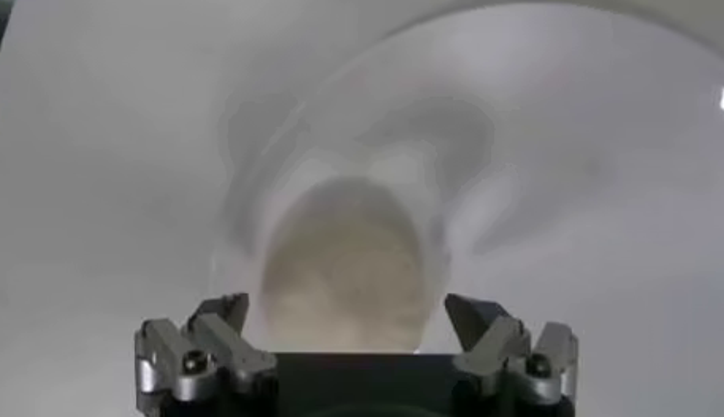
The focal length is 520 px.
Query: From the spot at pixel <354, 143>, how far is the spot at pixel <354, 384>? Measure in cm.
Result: 13.2 cm.
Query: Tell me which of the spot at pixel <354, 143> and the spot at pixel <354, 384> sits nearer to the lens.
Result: The spot at pixel <354, 384>.
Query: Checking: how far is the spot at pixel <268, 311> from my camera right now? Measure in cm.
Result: 26.1 cm.
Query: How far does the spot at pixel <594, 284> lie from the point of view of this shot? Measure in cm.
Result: 27.0 cm.
